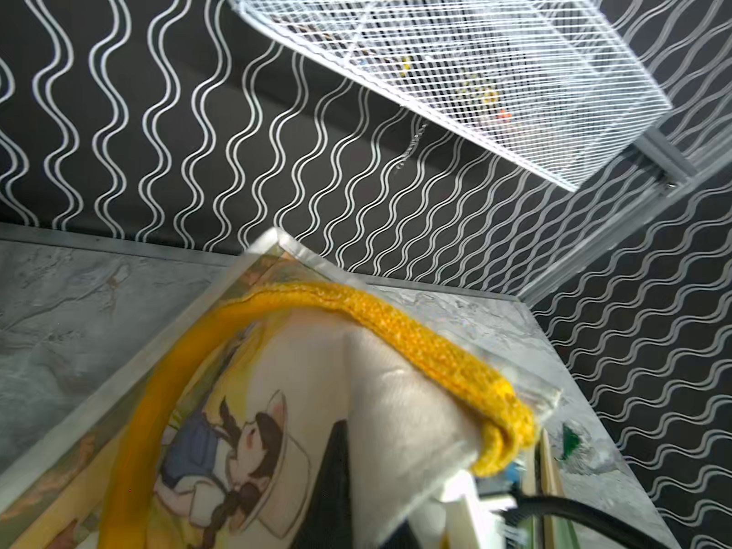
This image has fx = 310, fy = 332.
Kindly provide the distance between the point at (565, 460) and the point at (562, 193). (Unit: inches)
Approx. 17.3 inches
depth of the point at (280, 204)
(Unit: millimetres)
Approx. 423 millimetres
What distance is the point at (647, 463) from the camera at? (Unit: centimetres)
Approx. 62.6 centimetres
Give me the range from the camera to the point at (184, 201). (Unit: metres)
Approx. 0.377 metres
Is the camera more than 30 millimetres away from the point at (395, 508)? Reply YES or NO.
YES
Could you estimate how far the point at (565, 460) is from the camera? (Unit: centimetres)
Approx. 53.7 centimetres
